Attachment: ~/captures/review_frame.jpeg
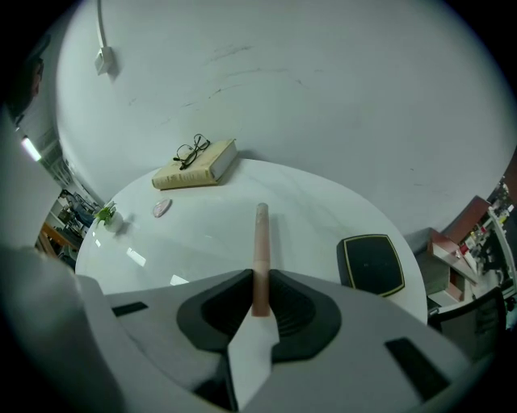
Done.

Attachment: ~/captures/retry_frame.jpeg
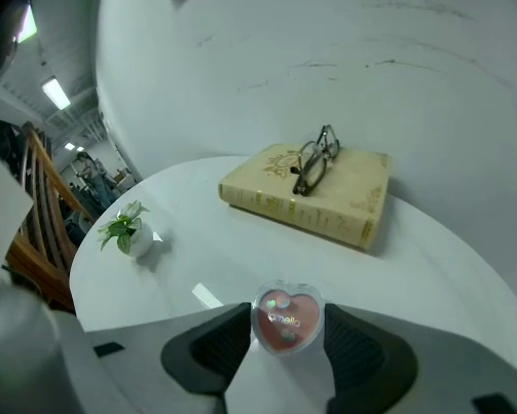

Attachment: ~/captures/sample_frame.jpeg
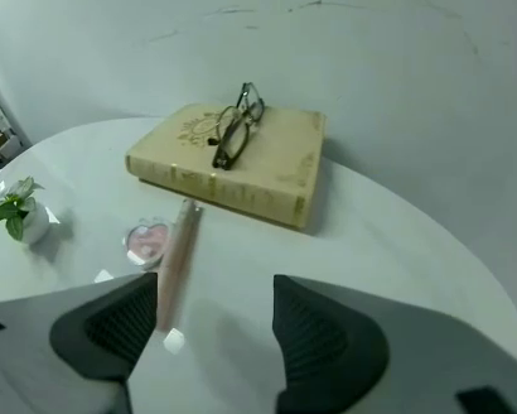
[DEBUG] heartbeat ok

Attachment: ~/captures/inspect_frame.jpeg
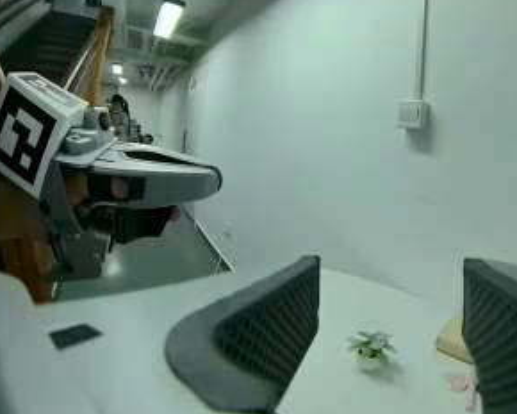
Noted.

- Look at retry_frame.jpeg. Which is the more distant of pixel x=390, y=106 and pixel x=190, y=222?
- pixel x=190, y=222
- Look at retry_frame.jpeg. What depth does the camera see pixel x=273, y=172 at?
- approx. 22.1 cm
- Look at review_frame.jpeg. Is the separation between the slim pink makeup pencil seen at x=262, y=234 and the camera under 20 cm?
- yes
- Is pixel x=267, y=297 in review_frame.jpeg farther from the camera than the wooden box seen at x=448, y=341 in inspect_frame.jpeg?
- no
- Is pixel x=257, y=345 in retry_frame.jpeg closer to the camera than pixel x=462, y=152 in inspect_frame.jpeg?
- yes
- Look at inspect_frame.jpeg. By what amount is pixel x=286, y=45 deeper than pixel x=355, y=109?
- approx. 46.3 cm
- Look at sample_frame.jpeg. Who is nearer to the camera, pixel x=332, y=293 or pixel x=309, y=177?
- pixel x=332, y=293
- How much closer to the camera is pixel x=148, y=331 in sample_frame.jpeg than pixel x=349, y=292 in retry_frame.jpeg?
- 3.2 cm
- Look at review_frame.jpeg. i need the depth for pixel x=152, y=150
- approx. 40.3 cm
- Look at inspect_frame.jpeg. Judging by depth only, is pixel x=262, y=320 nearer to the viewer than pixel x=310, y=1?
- yes
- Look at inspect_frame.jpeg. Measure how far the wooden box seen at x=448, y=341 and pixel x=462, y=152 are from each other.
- approx. 49.4 cm
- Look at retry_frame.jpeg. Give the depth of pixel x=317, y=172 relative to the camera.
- approx. 18.6 cm
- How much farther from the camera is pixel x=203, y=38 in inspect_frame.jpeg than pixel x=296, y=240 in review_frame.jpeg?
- 312.0 cm
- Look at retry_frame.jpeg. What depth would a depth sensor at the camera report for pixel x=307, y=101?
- approx. 24.0 cm
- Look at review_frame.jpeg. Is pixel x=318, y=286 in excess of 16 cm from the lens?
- no
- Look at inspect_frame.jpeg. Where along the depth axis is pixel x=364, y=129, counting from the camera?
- approx. 90.1 cm
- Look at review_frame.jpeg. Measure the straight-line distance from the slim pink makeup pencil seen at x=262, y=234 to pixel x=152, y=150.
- approx. 62.4 cm
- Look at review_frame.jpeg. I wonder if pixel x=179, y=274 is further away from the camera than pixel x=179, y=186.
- no
